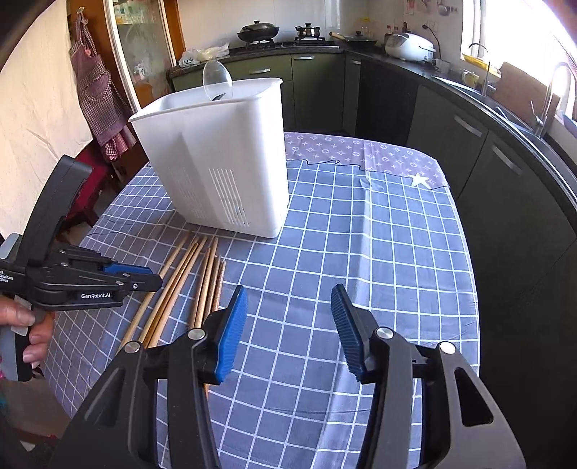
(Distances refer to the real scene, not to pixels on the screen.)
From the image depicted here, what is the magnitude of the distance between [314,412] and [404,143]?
43.65 inches

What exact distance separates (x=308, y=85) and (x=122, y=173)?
1491mm

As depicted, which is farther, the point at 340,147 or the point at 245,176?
the point at 340,147

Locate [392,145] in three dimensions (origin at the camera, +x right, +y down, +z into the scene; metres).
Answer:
(0.199, -0.175, 0.360)

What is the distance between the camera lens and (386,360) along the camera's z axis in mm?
61

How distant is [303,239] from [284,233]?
0.076 ft

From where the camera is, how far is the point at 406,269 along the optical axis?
211mm

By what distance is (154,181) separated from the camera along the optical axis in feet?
1.164

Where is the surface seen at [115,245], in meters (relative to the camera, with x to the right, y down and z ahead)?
(-0.261, 0.012, 0.266)

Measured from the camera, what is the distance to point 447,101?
51.0 centimetres

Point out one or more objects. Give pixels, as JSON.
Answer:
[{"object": "clear spoon", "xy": [217, 79]}]

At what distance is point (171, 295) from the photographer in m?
0.211

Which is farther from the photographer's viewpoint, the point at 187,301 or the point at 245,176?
the point at 187,301

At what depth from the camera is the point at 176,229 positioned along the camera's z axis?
272mm

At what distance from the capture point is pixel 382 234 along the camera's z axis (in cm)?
24.1

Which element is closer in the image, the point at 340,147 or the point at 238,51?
the point at 340,147

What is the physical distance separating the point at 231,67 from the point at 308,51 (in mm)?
553

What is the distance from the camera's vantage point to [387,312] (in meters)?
0.187
